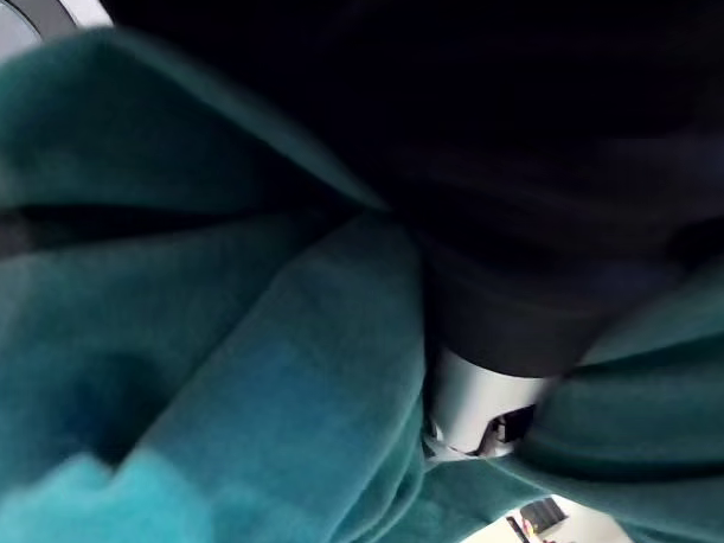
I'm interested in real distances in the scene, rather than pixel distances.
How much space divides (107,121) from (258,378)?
0.176ft

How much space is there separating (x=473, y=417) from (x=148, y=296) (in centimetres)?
7.4

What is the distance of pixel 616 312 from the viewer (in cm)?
6.1

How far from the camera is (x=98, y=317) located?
0.067 metres

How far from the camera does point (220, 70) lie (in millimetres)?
69

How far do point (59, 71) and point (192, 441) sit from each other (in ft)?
0.223

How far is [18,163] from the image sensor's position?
0.063 metres

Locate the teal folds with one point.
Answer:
(220, 343)

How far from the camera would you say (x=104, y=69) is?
6.4cm

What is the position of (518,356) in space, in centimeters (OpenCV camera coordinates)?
(3.2, 1.7, 7.1)

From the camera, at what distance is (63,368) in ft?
0.213

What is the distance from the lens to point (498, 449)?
87 millimetres

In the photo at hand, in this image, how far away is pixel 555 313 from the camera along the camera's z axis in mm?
63

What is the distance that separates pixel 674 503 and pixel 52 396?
124 millimetres

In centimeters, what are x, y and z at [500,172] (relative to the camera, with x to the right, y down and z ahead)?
(2.1, -1.5, 5.5)
